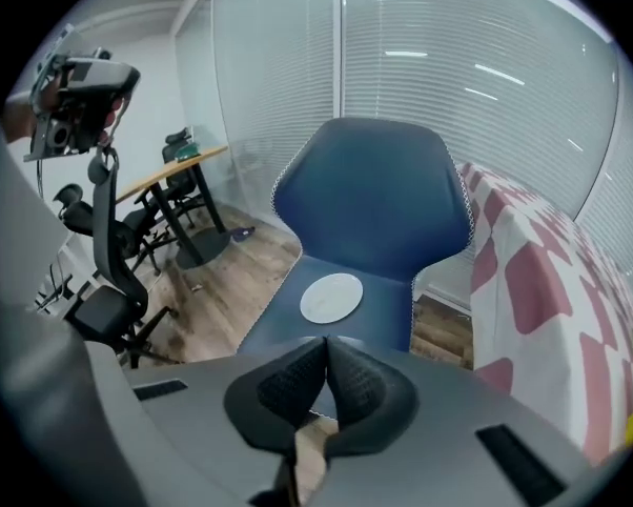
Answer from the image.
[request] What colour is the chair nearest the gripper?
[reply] Dark blue
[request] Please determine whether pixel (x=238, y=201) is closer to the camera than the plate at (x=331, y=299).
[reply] no
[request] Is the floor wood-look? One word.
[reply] Yes
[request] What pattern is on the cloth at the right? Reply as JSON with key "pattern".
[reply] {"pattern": "checked"}
